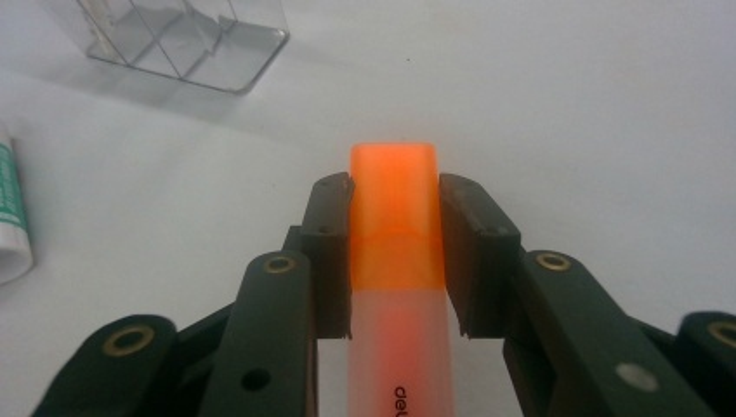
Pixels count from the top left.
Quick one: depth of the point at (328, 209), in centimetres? 8.9 cm
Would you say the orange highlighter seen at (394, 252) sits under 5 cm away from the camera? nope
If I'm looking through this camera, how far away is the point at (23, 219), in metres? 0.169 m
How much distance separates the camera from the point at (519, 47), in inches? 8.4 in
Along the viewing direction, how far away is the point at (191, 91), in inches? 8.5 in
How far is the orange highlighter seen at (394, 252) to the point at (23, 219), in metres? 0.180 m
